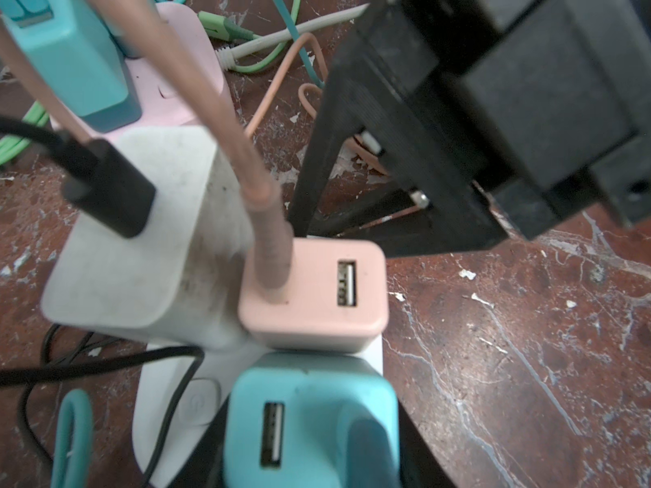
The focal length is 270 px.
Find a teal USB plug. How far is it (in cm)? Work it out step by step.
Position in the image: (288, 434)
Endpoints: (227, 420), (397, 420)
Size in the image = 397 − 227 = 170 px
Physical size ≈ 3.9 cm
Depth = focal length × physical size / size in the image = 270 × 3.9 / 170 = 6.2 cm
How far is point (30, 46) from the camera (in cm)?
10.4
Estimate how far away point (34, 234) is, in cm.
16.2
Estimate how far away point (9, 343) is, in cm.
14.3
